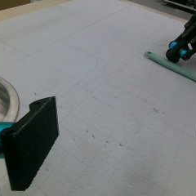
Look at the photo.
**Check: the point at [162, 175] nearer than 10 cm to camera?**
No

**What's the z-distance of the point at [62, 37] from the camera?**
~34.1 cm

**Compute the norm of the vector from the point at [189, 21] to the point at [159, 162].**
~25.8 cm

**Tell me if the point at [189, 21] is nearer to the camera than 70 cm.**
Yes

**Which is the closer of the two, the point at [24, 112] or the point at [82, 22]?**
The point at [24, 112]

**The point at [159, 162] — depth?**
~17.9 cm

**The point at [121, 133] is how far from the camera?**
~19.9 cm

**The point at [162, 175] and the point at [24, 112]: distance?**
~16.3 cm

